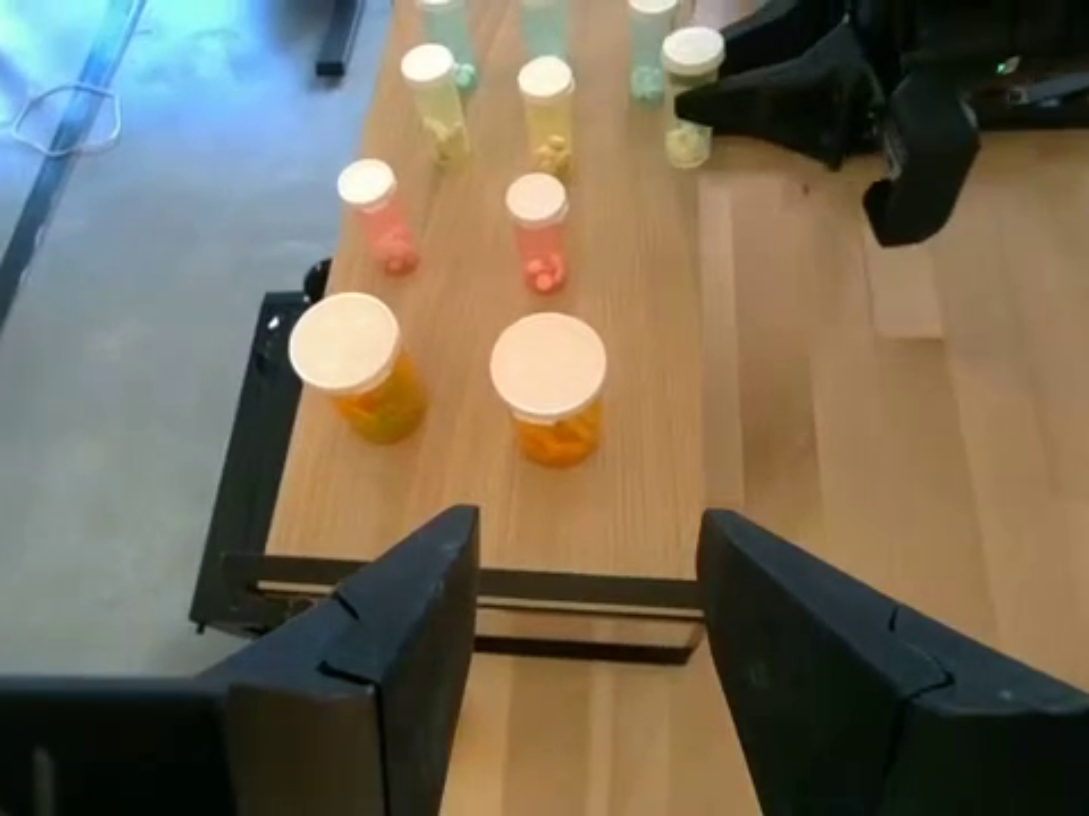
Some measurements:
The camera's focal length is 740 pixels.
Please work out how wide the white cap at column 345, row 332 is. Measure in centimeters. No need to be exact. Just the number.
5
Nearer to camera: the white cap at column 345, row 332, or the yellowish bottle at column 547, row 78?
white cap
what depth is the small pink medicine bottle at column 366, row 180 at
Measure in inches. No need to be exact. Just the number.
14
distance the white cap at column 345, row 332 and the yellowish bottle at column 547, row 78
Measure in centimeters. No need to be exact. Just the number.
17
